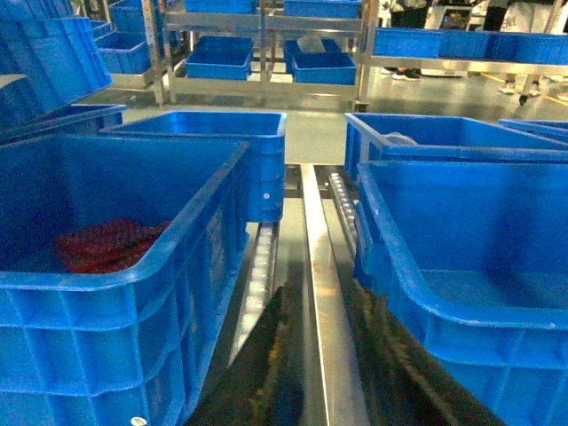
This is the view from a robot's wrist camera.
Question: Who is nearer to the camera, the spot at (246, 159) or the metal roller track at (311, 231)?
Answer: the spot at (246, 159)

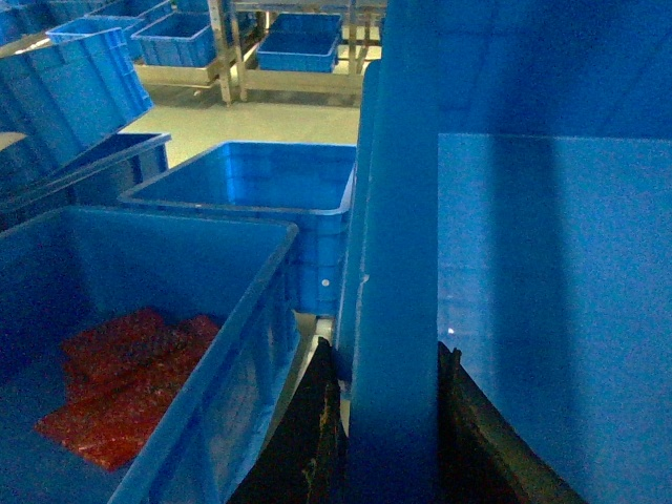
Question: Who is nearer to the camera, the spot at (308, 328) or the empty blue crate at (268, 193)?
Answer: the spot at (308, 328)

